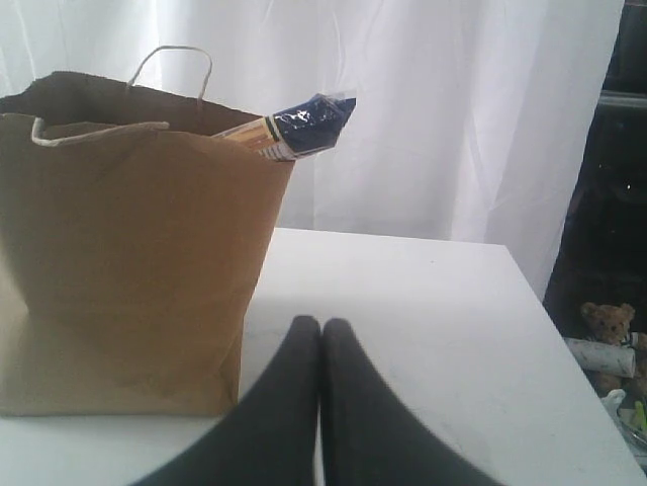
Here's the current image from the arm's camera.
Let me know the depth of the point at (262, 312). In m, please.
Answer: Estimated at 0.578 meters.
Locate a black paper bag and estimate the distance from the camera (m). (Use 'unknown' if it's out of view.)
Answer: unknown
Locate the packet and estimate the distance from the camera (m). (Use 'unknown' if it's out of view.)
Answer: (298, 123), 0.414 meters
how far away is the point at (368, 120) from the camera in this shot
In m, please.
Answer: Roughly 0.781 meters from the viewpoint.
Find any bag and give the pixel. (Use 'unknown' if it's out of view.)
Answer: (132, 253)
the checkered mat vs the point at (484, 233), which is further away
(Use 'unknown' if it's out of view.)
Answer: unknown
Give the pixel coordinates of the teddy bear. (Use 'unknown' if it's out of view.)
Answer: (611, 325)
